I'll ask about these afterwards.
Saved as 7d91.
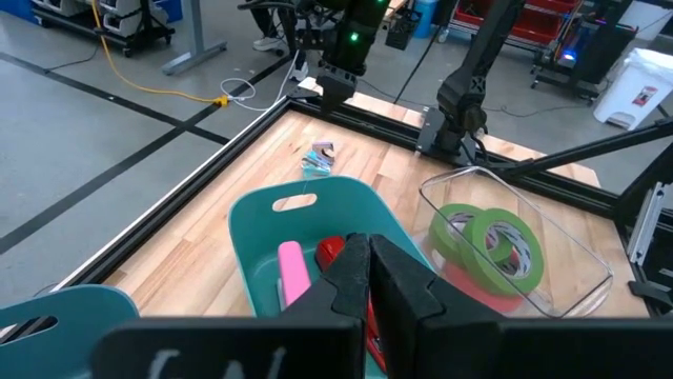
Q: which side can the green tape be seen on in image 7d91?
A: Right.
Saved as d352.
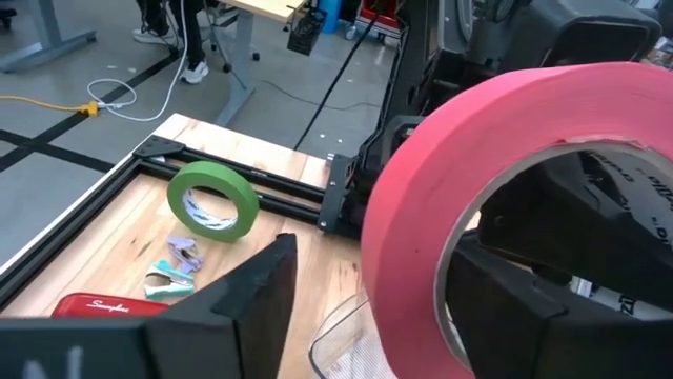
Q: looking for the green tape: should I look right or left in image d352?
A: Left.
